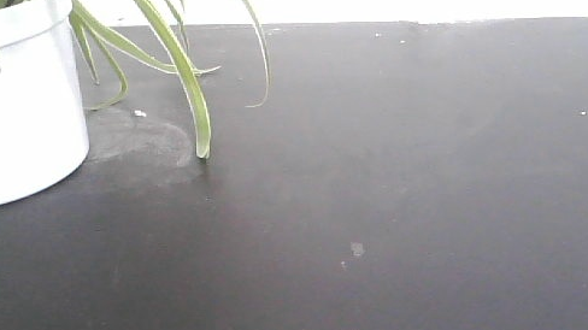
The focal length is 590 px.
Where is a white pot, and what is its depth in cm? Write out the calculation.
Pixel: (31, 141)
Opposite edges: (31, 0), (31, 193)
Span in the image = 193 - 0 = 193 px
Actual span ≈ 13.0 cm
Depth = focal length · actual span / span in the image = 590 · 13.0 / 193 = 39.7 cm
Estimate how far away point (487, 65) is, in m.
0.613
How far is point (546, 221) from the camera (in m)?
0.383
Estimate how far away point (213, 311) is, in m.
0.324
